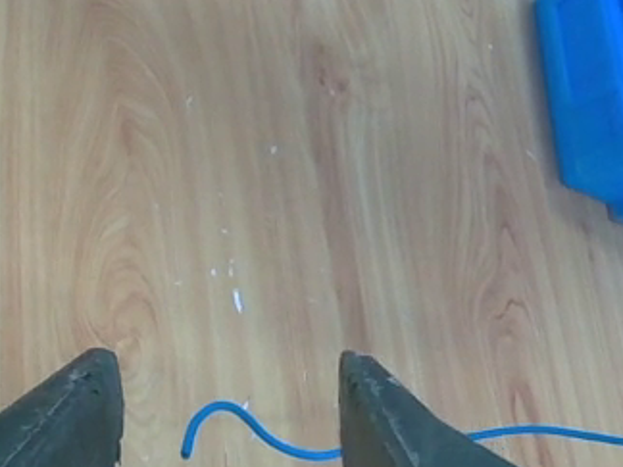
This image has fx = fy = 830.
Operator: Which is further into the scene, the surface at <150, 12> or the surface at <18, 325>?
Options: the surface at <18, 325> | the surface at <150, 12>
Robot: the surface at <150, 12>
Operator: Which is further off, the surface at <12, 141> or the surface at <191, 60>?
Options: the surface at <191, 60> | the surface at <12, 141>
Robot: the surface at <191, 60>
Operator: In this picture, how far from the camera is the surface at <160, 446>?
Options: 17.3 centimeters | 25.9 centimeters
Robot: 25.9 centimeters
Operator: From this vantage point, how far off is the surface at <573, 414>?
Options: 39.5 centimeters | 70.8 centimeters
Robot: 39.5 centimeters
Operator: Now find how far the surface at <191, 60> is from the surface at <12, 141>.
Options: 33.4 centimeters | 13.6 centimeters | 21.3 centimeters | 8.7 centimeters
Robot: 8.7 centimeters
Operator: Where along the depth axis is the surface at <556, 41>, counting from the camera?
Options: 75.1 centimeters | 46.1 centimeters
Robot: 46.1 centimeters
